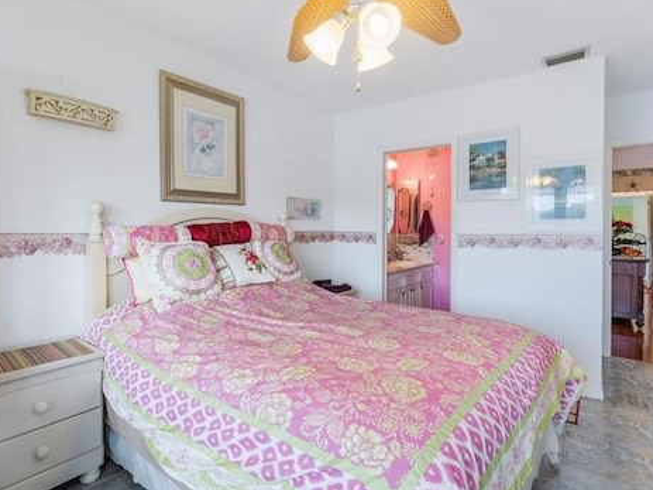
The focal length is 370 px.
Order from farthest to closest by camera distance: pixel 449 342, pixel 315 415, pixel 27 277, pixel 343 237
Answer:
pixel 343 237 → pixel 27 277 → pixel 449 342 → pixel 315 415

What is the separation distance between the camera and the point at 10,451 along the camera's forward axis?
5.01 feet

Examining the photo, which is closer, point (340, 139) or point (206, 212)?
point (206, 212)

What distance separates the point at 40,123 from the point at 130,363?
4.30ft

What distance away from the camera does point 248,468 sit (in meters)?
1.05

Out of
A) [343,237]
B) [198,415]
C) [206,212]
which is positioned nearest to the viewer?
[198,415]

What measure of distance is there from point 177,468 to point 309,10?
1759mm

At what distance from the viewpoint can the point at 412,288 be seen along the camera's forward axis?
4.26 meters

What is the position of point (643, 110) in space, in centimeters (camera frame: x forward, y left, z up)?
(322, -279, 118)

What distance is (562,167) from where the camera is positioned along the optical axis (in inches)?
108

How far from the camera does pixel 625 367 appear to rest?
3228 millimetres

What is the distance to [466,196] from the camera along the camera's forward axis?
3.17 metres

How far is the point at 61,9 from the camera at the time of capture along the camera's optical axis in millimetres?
1925

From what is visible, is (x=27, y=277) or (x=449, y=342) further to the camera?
(x=27, y=277)

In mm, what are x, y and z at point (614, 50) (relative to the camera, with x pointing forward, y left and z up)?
(2422, -1920, 1302)

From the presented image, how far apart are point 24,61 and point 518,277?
3440 mm

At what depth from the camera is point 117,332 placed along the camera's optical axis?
1.79 meters

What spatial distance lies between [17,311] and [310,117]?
274cm

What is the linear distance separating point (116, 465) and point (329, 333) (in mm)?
1303

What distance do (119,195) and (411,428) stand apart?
6.76 feet

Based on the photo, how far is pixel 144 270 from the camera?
6.54ft

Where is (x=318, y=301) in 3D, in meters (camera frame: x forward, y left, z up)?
(2.28, 0.05, -0.34)

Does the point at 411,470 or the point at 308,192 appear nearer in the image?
the point at 411,470
